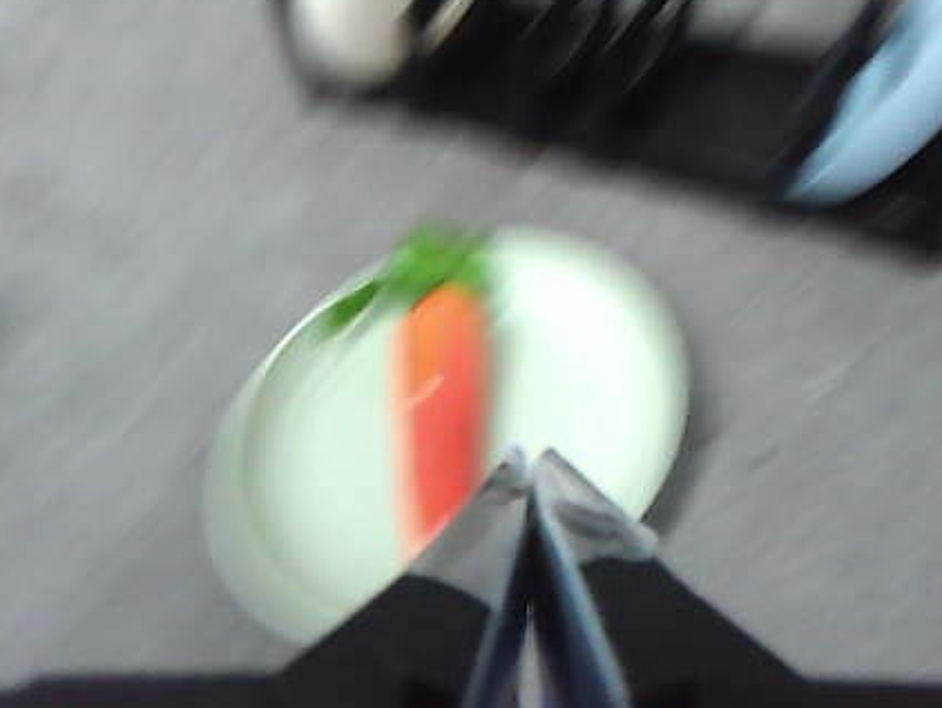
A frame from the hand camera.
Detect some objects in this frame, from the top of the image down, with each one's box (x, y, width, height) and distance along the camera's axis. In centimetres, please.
1. white plate: [205, 230, 483, 411]; 45.8 cm
2. orange carrot: [395, 281, 92, 273]; 43.4 cm

